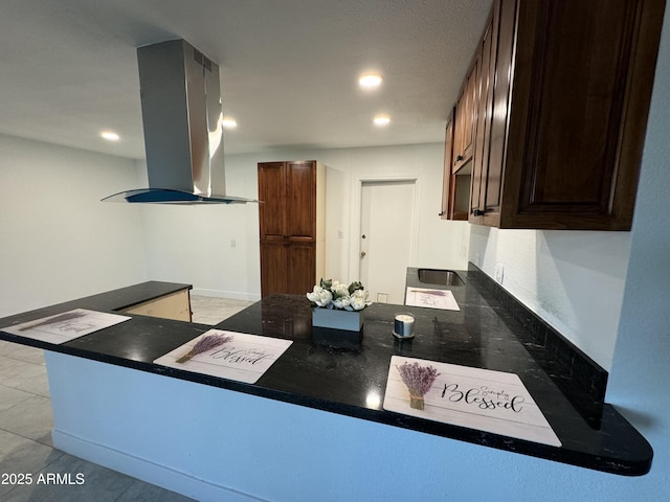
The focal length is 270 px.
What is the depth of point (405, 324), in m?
1.239
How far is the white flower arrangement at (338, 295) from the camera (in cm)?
133.6
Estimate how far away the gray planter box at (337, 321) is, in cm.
132.6
